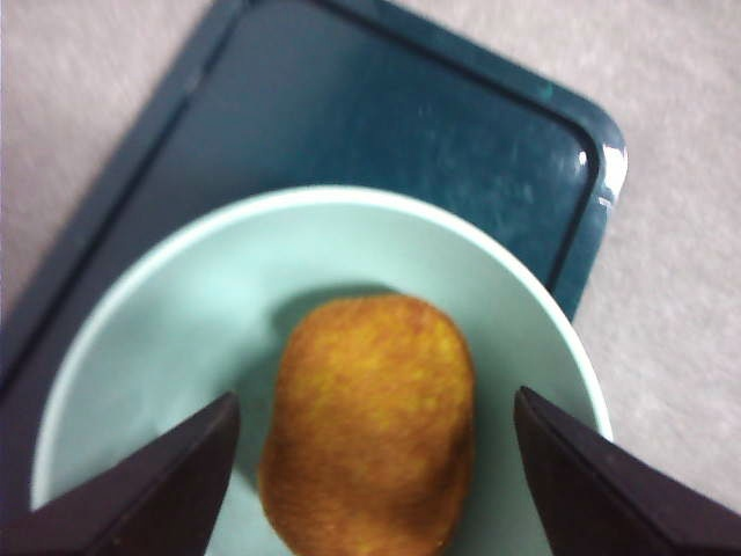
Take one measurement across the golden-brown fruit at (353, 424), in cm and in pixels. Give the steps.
Physical size ≈ 4.7 cm
Edges: (270, 424), (474, 424)
Size in the image = 474 - 270 = 204 px
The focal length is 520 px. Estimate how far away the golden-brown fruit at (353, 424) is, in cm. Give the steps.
Depth = focal length · physical size / size in the image = 520 · 4.7 / 204 = 12.0 cm
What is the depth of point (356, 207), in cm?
13.1
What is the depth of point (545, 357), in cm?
13.0
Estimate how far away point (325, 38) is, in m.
0.20
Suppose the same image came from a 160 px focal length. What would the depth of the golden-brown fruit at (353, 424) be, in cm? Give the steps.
Depth = focal length · physical size / size in the image = 160 · 4.7 / 204 = 3.7 cm
